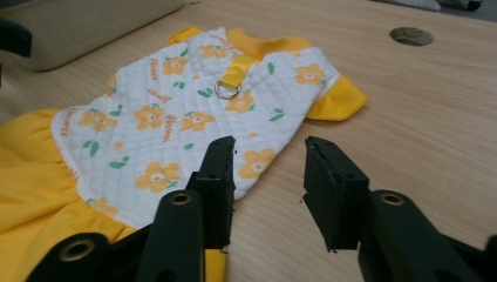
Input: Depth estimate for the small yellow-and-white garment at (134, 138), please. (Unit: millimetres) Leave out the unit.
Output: 211
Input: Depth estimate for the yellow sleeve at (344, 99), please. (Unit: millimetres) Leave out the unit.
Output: 227
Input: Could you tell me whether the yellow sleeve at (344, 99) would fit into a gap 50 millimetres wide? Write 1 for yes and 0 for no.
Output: 1
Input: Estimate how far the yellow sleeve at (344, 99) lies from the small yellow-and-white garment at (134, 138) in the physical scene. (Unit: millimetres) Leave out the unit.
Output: 184
